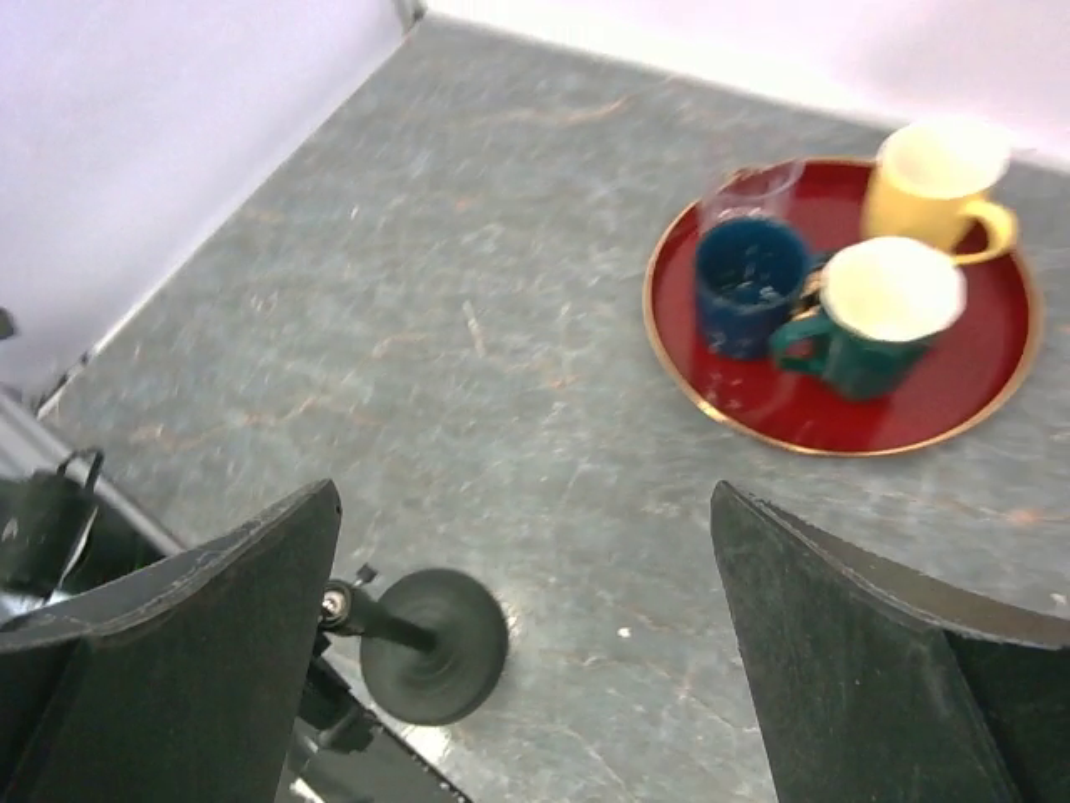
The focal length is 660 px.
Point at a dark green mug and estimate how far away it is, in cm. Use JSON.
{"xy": [893, 291], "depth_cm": 42.5}
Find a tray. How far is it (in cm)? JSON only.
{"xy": [978, 363], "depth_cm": 50.5}
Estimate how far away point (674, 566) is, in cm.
48.5
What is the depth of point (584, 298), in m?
0.616
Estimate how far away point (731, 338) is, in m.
0.517
